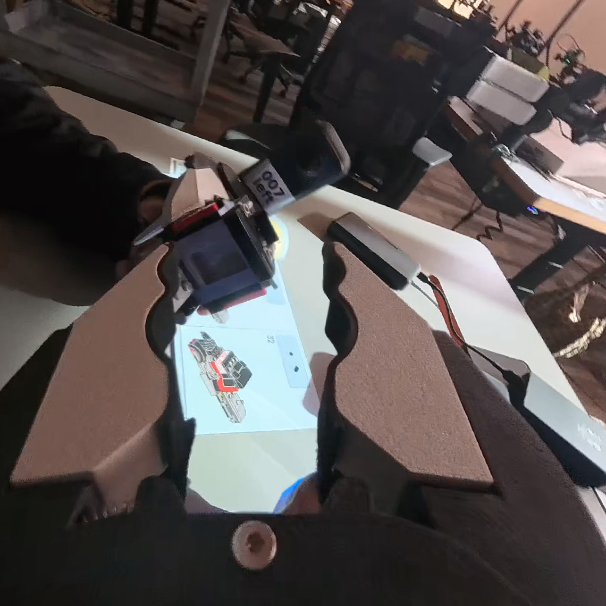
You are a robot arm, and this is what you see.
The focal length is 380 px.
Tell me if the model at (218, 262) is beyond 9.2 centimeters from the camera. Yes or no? Yes.
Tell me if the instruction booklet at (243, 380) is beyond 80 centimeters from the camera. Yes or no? No.
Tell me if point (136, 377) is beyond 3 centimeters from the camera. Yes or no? Yes.
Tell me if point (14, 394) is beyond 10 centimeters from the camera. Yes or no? No.
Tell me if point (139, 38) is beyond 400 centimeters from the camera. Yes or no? No.
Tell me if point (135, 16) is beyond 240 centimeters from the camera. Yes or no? Yes.
